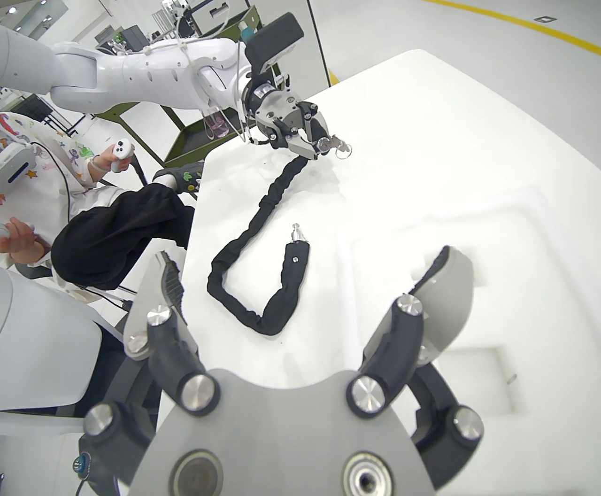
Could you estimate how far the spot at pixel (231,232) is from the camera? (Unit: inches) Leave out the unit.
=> 16.5
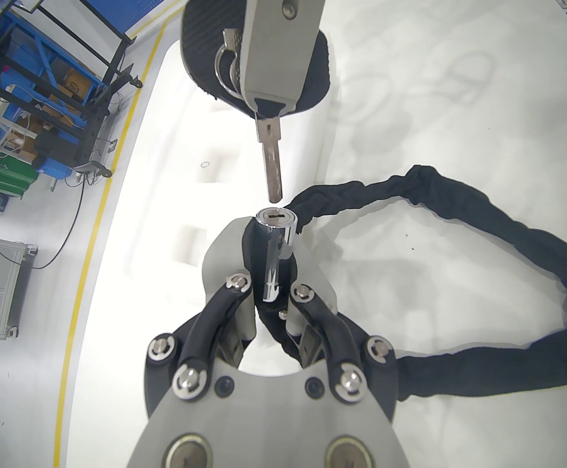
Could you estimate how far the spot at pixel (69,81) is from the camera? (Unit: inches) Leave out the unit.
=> 79.4
